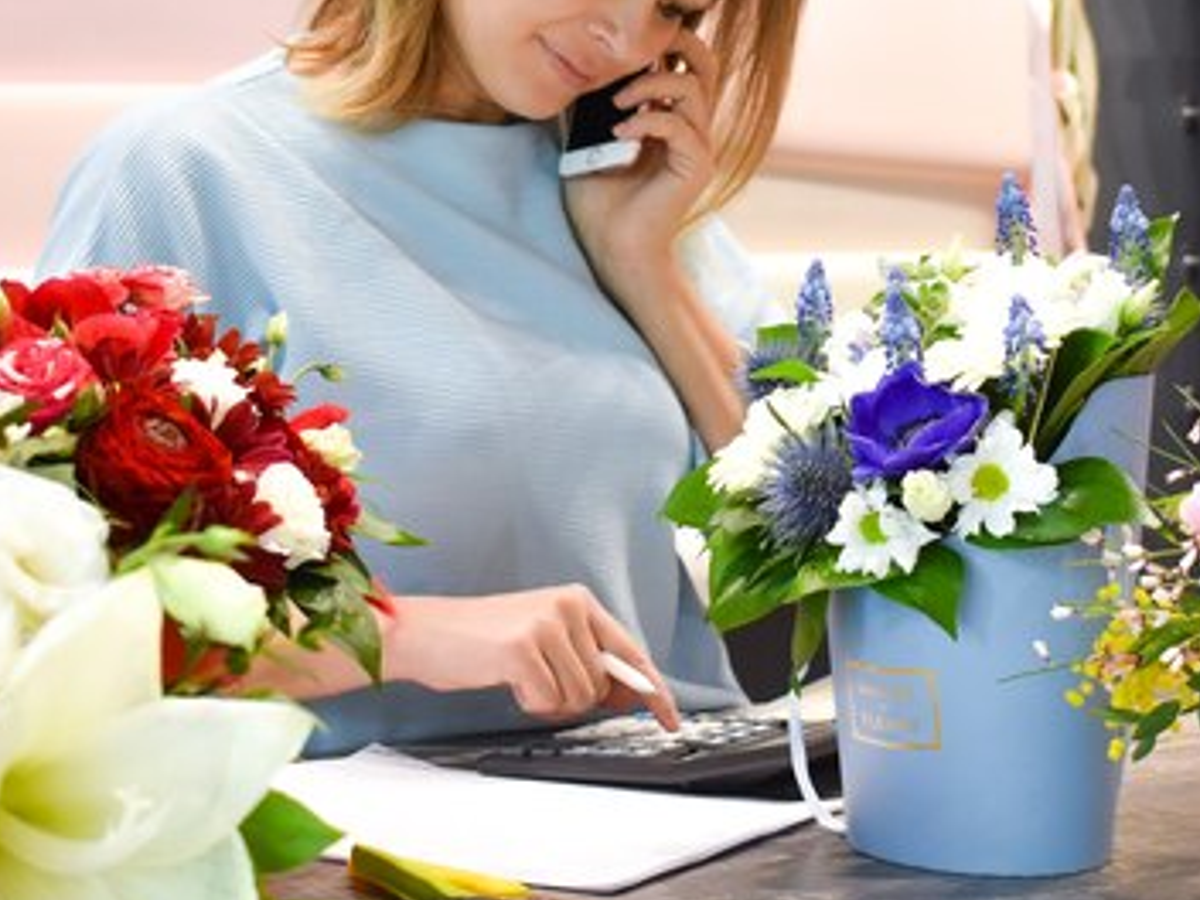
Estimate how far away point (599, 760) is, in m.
1.896
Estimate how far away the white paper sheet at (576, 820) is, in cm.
172.7
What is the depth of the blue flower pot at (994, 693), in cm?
165.5
